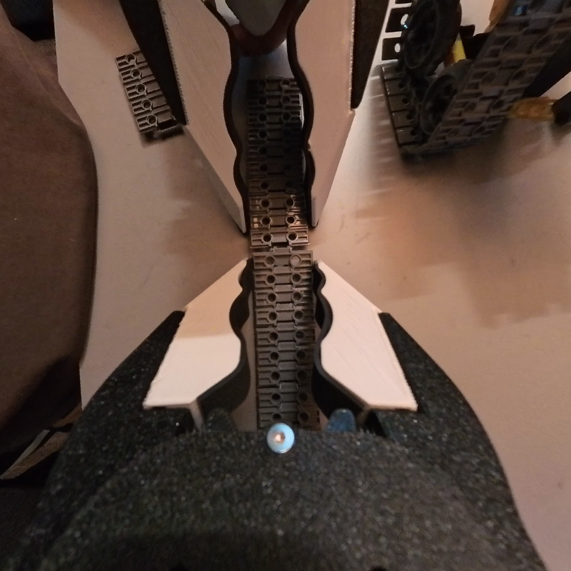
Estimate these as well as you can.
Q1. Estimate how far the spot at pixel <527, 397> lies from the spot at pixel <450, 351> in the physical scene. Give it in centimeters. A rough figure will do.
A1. Just about 6 cm.

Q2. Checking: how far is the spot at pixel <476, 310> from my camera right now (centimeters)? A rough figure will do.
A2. Approximately 16 cm.

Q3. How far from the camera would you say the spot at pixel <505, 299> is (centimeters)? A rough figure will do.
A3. It's 16 cm away.

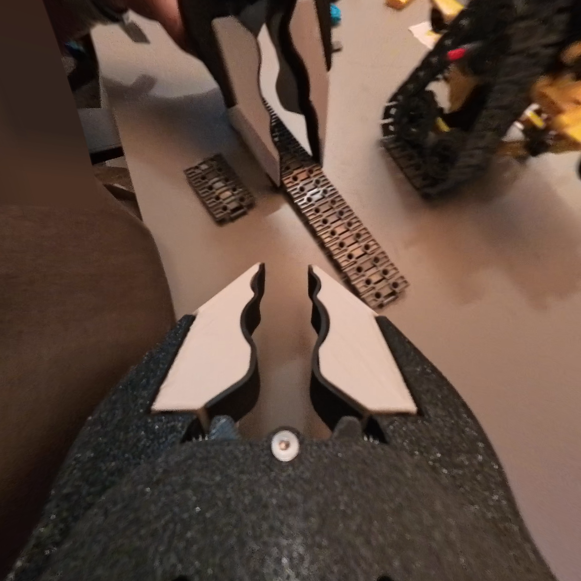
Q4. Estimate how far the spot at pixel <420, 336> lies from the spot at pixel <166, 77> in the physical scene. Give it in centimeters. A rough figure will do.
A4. Just about 35 cm.

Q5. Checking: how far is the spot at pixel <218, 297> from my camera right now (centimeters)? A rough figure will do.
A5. Approximately 10 cm.

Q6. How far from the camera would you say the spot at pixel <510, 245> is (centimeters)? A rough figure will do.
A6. It's 20 cm away.

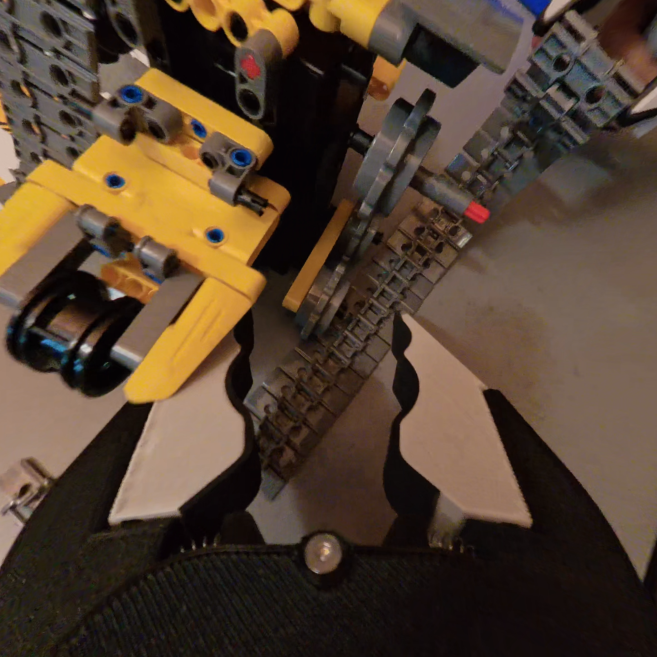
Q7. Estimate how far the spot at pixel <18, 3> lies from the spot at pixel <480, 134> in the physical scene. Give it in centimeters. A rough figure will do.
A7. Just about 17 cm.

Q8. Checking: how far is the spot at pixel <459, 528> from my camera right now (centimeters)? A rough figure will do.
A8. Approximately 6 cm.

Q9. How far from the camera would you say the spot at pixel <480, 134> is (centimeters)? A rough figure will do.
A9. It's 17 cm away.

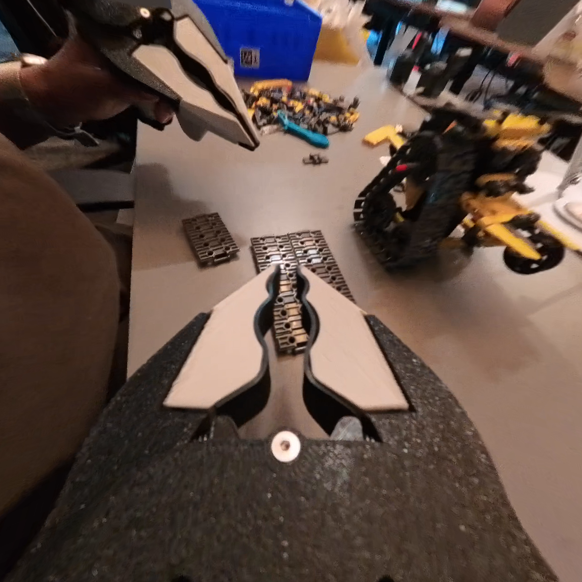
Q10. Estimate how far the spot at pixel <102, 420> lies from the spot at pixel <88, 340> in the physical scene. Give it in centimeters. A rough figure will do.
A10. Just about 12 cm.

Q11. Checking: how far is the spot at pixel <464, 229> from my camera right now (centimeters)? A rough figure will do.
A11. Approximately 28 cm.

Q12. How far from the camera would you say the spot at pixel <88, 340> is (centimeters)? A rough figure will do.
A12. It's 15 cm away.

